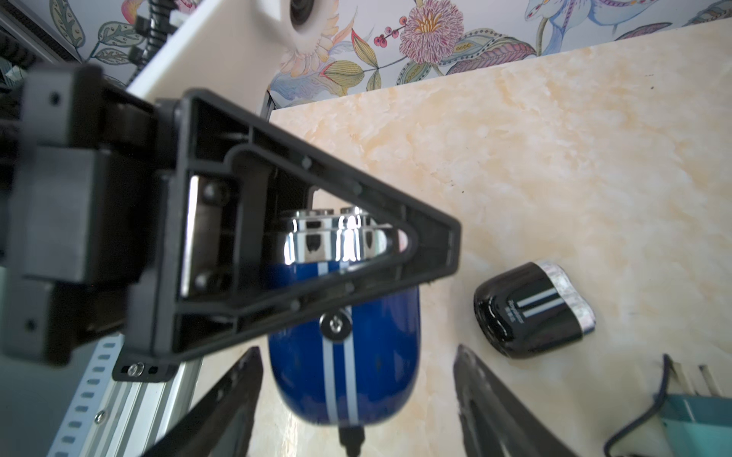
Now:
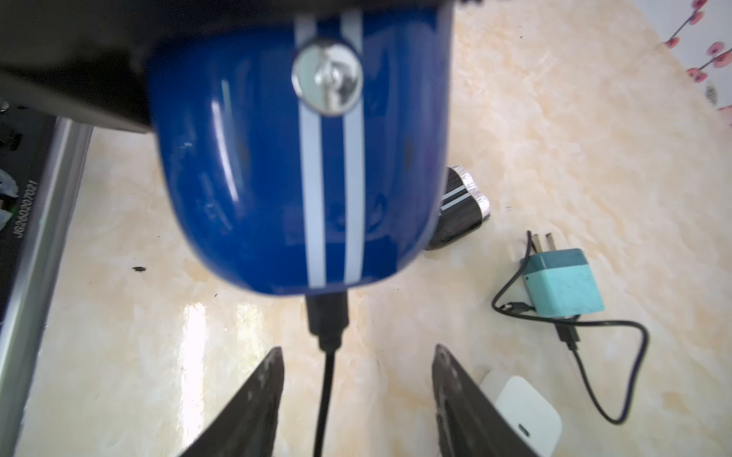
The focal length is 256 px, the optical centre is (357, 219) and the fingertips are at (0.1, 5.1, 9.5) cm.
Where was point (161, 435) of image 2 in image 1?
out of view
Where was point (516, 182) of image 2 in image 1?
[647, 278]
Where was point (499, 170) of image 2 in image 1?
[617, 262]
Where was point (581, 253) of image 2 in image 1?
out of view
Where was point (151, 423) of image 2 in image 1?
out of view
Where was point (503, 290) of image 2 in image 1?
[625, 431]
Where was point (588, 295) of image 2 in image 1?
out of view
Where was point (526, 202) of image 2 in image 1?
[664, 308]
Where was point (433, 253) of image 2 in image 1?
[518, 362]
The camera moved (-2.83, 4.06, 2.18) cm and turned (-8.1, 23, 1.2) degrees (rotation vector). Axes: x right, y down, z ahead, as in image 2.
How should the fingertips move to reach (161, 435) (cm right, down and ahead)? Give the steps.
Match in image 1: out of view, so can't triangulate
Estimated depth ≈ 15.8 cm
Right of the camera ≈ -12.1 cm
Down from the camera ≈ 12.5 cm
From the fingertips = (right, down, depth) − fingertips = (-12.1, 12.5, 15.8) − (0.1, 5.1, 9.5) = (-12.2, 7.4, 6.3) cm
Would closing now pinch that exact spot? no
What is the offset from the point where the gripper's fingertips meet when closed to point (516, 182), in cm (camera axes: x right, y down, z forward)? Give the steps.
Match in image 1: (647, 278)
Lens distortion: small, but non-square pixels can throw off triangulation
Estimated depth ≈ 25.6 cm
Right of the camera ≈ 16.0 cm
Down from the camera ≈ -3.4 cm
From the fingertips = (right, down, depth) − fingertips = (16.0, -3.4, 25.6) − (0.1, 5.1, 9.5) = (15.9, -8.5, 16.1) cm
Would closing now pinch that exact spot? no
